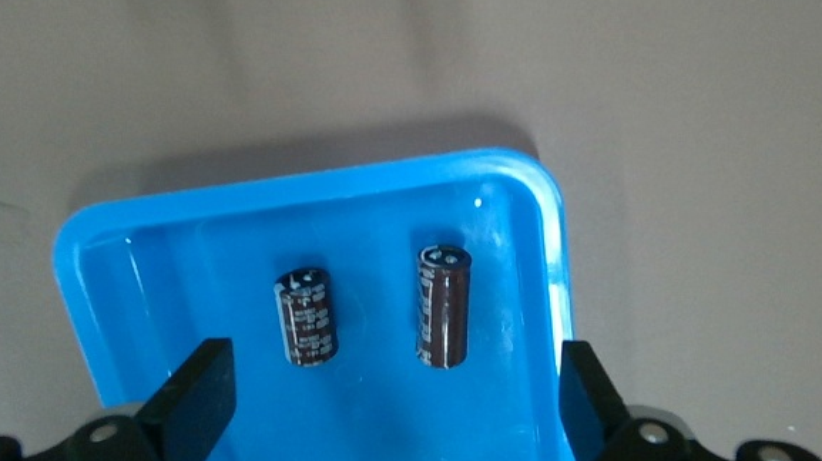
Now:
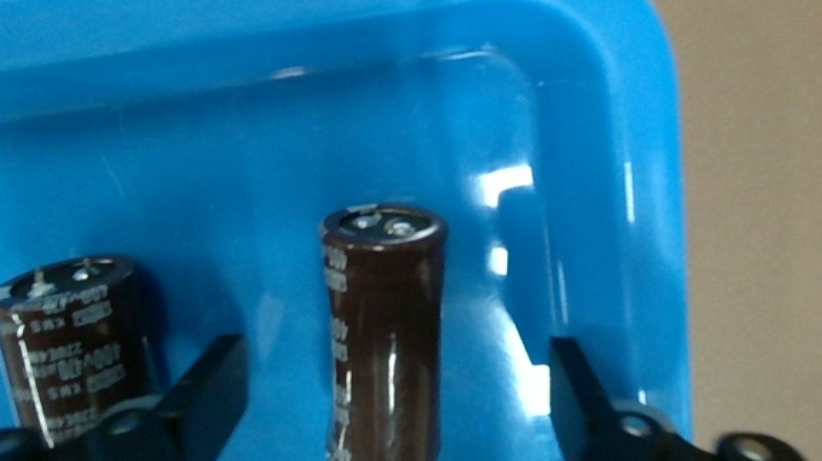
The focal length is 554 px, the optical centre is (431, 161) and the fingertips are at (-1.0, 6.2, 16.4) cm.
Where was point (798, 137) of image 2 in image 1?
[631, 208]
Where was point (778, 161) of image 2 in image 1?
[622, 220]
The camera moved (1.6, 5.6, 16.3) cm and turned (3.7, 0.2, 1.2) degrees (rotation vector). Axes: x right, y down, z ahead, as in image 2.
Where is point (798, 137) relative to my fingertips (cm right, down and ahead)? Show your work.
Same point in image 1: (631, 208)
Lens distortion: small
Corrected for the turn = (631, 208) rotated by (-3.7, -0.2, -1.2) degrees = (632, 240)
Disparity in x = 632 - 798 = -166 px
Pixels from centre = 632 - 431 = 201 px
Depth = (focal length * move right - pixels from centre * move ahead) / disparity = (554 * 1.6 - 201 * 16.3) / (-166) = (886.4 - 3276.3) / (-166) = -2389.9 / (-166) = 14.4 cm
Right of the camera = (x - centre x) * depth / focal length = (798 - 431) * 14.4 / 554 = 9.5 cm
Down from the camera = (y - centre y) * depth / focal length = (137 - 161) * 14.4 / 554 = -0.6 cm
Offset = (right, down, depth) - fingertips = (9.5, -0.6, 14.4) - (-1.0, 6.2, 16.4) = (10.5, -6.8, -2.0) cm
Between the fingers? no
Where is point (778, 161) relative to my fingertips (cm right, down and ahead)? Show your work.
Same point in image 1: (622, 220)
Lens distortion: small
Corrected for the turn = (622, 220) rotated by (-3.7, -0.2, -1.2) degrees = (623, 252)
Disparity in x = 623 - 778 = -155 px
Pixels from centre = 623 - 431 = 192 px
Depth = (focal length * move right - pixels from centre * move ahead) / disparity = (554 * 1.6 - 192 * 16.3) / (-155) = (886.4 - 3129.6) / (-155) = -2243.2 / (-155) = 14.5 cm
Right of the camera = (x - centre x) * depth / focal length = (778 - 431) * 14.5 / 554 = 9.1 cm
Down from the camera = (y - centre y) * depth / focal length = (161 - 161) * 14.5 / 554 = 0.0 cm
Offset = (right, down, depth) - fingertips = (9.1, 0.0, 14.5) - (-1.0, 6.2, 16.4) = (10.1, -6.2, -1.9) cm
Between the fingers? no
